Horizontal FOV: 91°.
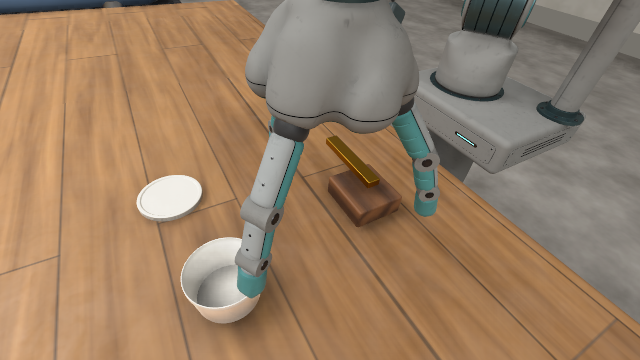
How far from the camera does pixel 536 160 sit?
2096 mm

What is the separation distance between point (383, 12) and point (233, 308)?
335 mm

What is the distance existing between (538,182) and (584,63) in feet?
5.228

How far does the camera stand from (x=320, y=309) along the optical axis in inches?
16.36

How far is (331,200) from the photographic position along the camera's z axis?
0.565 m

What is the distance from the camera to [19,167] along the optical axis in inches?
22.74

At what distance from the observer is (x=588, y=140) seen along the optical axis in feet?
7.622

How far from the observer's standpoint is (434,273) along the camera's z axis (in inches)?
18.37

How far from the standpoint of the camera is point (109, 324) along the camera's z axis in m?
0.385

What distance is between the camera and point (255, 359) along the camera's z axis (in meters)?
0.367

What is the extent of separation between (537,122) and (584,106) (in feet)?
9.316

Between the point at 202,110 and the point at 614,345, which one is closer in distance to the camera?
the point at 614,345

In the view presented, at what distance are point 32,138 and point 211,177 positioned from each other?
1.301 feet

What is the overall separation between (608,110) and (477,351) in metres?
3.359

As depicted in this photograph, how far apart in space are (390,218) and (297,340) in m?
0.253

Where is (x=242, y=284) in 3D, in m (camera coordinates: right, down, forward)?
(-0.058, 0.078, 0.234)

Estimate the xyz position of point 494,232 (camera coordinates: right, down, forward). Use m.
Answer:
(0.296, 0.089, 0.533)

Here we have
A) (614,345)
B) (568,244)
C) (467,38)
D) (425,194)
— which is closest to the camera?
(425,194)

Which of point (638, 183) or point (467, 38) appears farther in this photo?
point (638, 183)

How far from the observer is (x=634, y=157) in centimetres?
219.5

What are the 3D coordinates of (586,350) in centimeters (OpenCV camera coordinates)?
(33.8, 21.6, 39.8)

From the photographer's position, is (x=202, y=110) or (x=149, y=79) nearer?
(x=202, y=110)

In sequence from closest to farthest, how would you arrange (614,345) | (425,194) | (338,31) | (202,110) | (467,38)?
1. (338,31)
2. (425,194)
3. (614,345)
4. (467,38)
5. (202,110)
